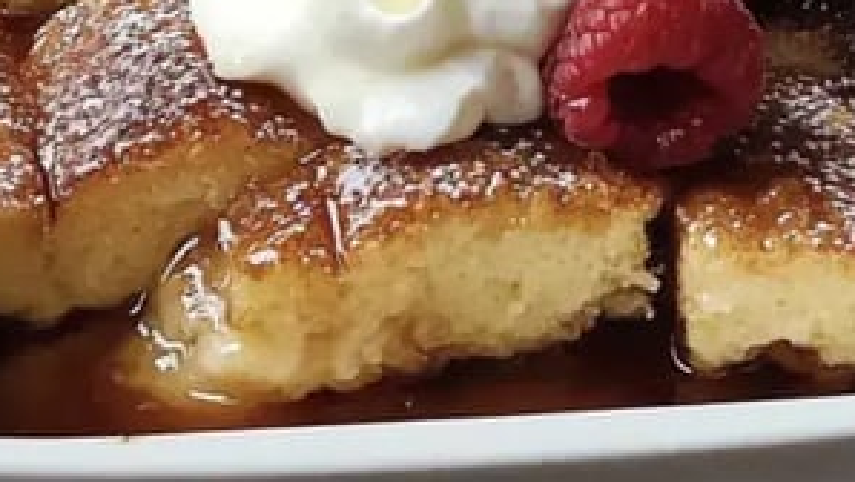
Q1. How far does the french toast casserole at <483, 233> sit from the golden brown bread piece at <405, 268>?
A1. 0.9 centimetres

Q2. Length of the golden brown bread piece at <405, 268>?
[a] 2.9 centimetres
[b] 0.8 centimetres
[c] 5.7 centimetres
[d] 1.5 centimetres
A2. [c]

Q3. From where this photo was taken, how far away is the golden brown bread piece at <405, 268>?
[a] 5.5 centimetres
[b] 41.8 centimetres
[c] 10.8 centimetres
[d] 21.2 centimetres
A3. [b]

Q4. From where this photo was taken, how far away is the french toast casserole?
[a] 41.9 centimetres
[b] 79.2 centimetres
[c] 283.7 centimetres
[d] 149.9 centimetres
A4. [a]

